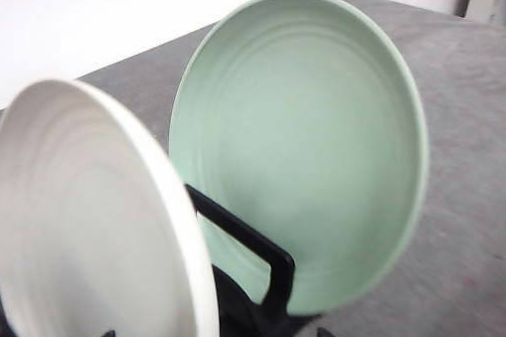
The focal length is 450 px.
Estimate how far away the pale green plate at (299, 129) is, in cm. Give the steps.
Physical size ≈ 18.7 cm
Edge pixels: (219, 24), (400, 252)
Size in pixels = √((400 - 219)² + (252 - 24)²) = 291 px
Distance from the camera = focal length · physical size / size in pixels = 450 · 18.7 / 291 = 28.9 cm
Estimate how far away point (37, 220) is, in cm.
27.3
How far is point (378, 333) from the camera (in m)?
0.32
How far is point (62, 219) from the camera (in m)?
0.26
